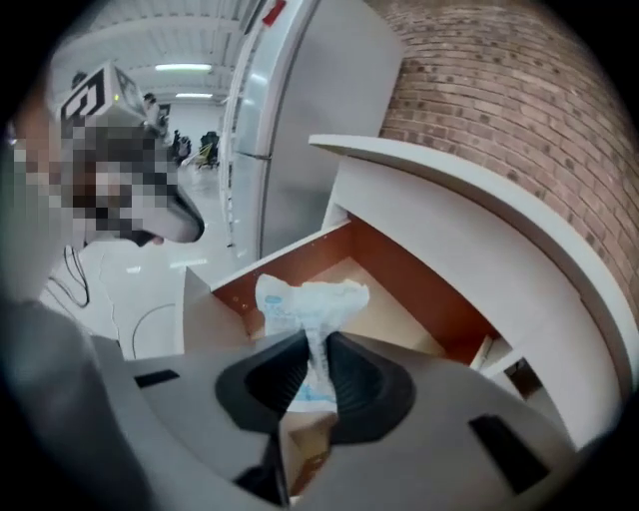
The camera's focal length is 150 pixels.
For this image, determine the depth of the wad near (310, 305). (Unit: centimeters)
It's roughly 10.8 centimeters from the lens.
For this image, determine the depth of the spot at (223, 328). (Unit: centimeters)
It's roughly 18.8 centimeters from the lens.
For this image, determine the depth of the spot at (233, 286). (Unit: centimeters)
It's roughly 22.6 centimeters from the lens.
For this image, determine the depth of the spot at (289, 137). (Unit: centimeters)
It's roughly 41.0 centimeters from the lens.
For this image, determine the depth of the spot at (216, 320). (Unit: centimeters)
It's roughly 18.1 centimeters from the lens.
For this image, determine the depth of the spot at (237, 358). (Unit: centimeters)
It's roughly 6.0 centimeters from the lens.
